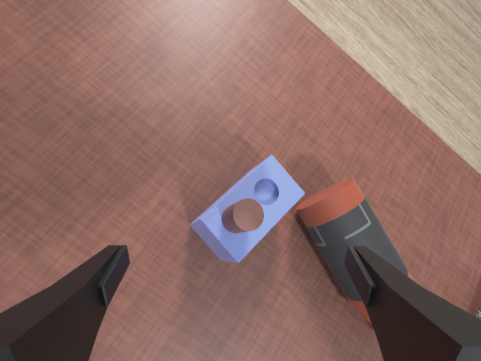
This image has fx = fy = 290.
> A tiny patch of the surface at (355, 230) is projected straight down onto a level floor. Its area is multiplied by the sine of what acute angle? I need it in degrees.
70
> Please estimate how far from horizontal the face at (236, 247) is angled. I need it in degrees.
0
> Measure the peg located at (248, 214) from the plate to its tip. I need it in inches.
1.0
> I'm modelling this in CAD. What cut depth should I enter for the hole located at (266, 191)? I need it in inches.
0.2
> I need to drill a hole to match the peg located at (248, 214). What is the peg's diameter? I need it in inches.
0.7
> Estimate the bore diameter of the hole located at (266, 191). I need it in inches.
0.7
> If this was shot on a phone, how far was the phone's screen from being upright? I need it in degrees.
68
